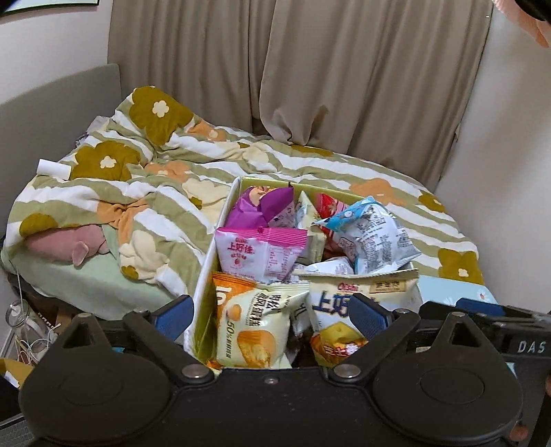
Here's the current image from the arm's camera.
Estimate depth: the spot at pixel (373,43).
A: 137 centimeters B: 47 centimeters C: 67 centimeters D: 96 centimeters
D: 96 centimeters
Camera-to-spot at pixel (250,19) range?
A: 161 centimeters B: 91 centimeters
B: 91 centimeters
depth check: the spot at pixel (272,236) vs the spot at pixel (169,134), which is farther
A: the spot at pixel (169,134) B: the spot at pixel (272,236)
A: the spot at pixel (169,134)
